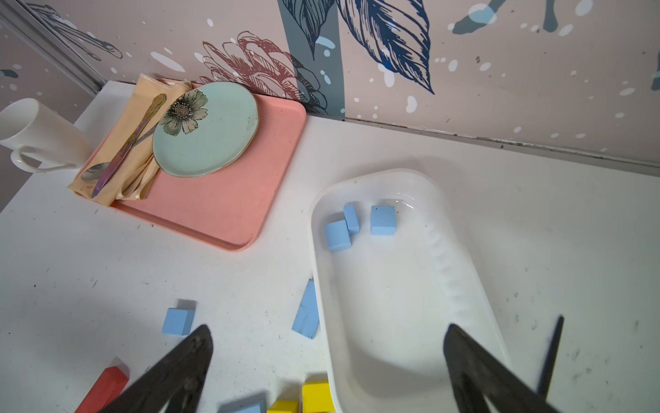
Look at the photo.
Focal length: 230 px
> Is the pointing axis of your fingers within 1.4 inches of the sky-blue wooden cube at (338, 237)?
no
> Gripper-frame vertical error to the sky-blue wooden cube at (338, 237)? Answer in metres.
down by 0.082 metres
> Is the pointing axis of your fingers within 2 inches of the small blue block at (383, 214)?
no
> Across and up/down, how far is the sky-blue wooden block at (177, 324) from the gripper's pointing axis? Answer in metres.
left by 0.198 metres / down by 0.177 metres
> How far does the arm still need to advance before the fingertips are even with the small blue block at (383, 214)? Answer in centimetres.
around 20.4 centimetres
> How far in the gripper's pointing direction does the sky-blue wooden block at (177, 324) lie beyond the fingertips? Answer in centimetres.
around 14.0 centimetres
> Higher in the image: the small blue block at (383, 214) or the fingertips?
the small blue block at (383, 214)
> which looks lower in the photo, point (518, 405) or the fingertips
point (518, 405)
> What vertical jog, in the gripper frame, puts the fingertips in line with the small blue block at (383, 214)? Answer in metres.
down by 0.059 metres
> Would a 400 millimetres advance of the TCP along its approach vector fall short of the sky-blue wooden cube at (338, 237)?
no
